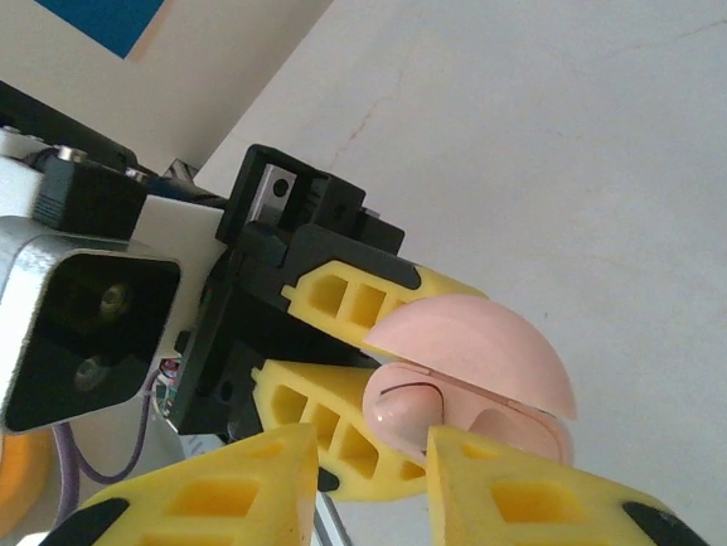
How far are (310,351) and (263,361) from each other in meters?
0.022

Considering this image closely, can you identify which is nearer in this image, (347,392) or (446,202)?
(347,392)

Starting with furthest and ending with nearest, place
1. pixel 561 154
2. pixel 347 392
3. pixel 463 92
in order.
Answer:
pixel 463 92 > pixel 561 154 > pixel 347 392

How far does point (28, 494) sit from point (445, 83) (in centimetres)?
65.7

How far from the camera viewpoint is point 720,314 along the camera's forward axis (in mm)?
254

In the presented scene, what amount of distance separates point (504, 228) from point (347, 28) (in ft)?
1.091

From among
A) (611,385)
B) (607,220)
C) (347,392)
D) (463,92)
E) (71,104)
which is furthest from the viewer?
(71,104)

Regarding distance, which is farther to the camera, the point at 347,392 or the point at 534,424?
the point at 347,392

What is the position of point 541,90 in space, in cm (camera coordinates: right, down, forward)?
(13.2, -13.6, 36.5)

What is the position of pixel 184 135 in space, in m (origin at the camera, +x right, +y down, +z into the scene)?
(-0.245, -0.188, 0.674)

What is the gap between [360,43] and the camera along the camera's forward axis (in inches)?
20.52

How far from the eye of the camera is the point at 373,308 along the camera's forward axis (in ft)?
0.439

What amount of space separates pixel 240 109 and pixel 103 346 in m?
0.633

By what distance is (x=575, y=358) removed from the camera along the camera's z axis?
0.291m

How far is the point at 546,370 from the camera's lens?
0.099 m

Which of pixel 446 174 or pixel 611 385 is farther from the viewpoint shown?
pixel 446 174

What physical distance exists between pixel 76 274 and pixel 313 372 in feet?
0.223

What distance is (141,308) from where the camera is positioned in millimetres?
123

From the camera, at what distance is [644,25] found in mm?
331

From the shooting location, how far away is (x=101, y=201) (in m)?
0.117

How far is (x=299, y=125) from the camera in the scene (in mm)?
541

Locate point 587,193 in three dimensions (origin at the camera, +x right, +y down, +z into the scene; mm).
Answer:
(145, -51, 319)

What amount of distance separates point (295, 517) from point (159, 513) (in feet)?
0.060
